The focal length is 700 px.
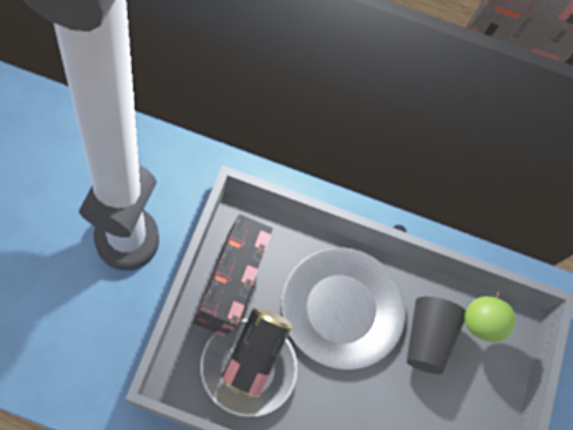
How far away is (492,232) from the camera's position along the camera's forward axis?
1.525 m

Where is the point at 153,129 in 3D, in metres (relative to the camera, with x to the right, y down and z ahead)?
(-0.235, -0.150, 1.225)

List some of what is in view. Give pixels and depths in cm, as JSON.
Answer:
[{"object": "can", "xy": [256, 352], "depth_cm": 101.6}, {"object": "plate", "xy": [344, 308], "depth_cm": 115.0}]

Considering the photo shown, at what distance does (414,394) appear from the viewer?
1.119 metres

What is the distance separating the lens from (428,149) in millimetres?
1319

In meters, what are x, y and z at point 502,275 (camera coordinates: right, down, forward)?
(0.342, 0.097, 1.137)

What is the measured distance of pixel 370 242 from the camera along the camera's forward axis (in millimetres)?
1187

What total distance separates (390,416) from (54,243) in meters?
0.610

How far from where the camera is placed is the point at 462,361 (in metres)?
1.150

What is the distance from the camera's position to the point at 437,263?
1173mm

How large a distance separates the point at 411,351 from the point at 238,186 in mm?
382

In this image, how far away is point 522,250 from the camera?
5.094 feet

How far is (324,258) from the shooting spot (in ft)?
3.823
